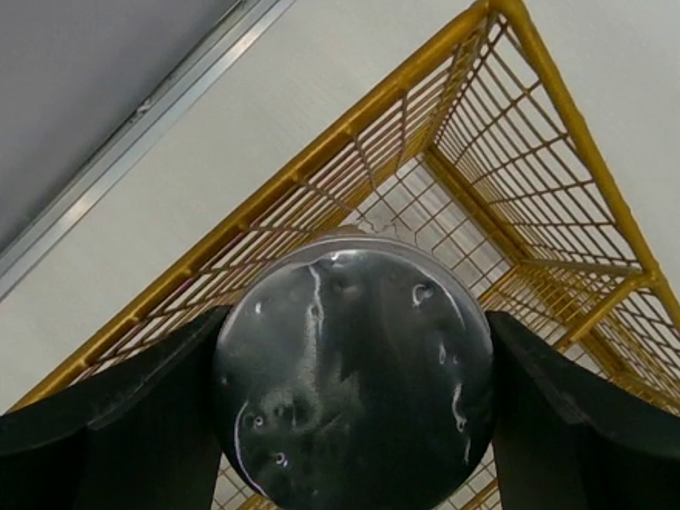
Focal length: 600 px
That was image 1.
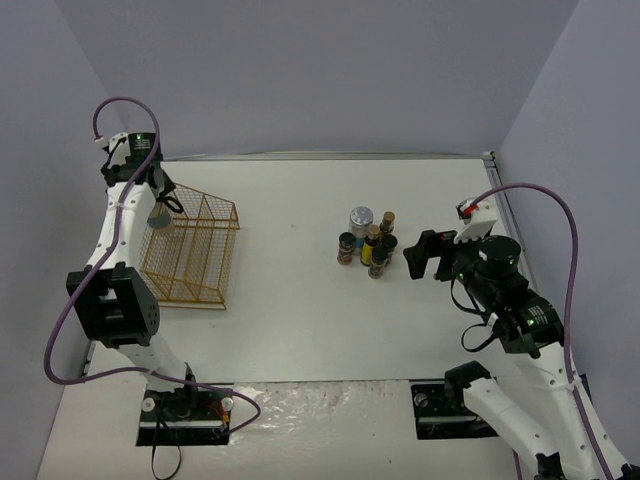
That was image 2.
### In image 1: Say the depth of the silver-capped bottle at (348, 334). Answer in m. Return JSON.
{"answer_m": 0.113}

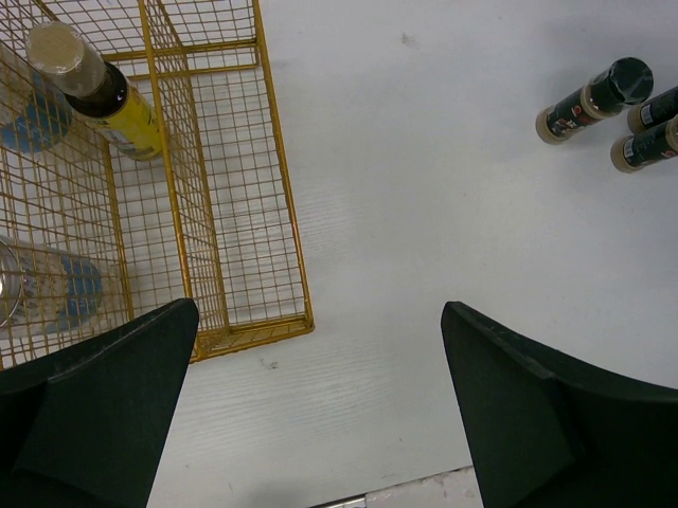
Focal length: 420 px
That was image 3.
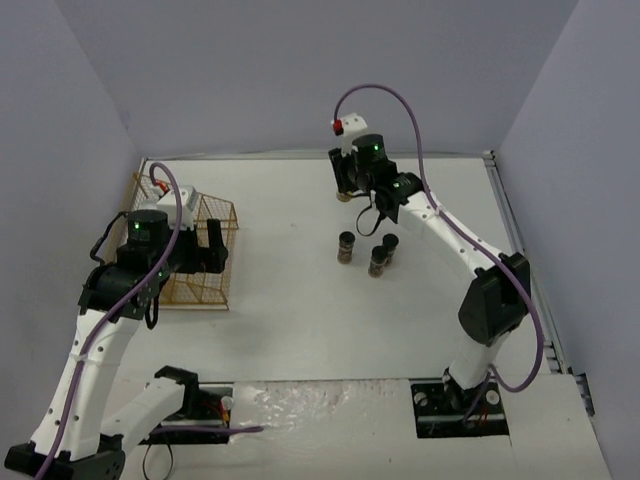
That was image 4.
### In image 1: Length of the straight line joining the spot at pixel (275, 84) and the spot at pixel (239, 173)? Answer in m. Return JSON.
{"answer_m": 0.056}

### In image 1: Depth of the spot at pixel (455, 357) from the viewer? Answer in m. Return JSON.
{"answer_m": 0.112}

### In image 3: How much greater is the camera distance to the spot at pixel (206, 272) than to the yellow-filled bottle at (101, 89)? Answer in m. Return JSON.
{"answer_m": 0.142}

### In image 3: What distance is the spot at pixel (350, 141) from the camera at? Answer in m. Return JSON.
{"answer_m": 0.413}

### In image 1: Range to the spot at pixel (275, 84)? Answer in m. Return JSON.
{"answer_m": 0.351}

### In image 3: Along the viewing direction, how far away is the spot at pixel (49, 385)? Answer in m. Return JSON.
{"answer_m": 0.073}

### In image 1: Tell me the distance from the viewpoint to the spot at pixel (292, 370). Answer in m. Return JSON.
{"answer_m": 0.114}

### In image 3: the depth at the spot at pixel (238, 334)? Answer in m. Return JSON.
{"answer_m": 0.360}

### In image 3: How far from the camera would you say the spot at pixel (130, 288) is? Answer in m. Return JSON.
{"answer_m": 0.375}

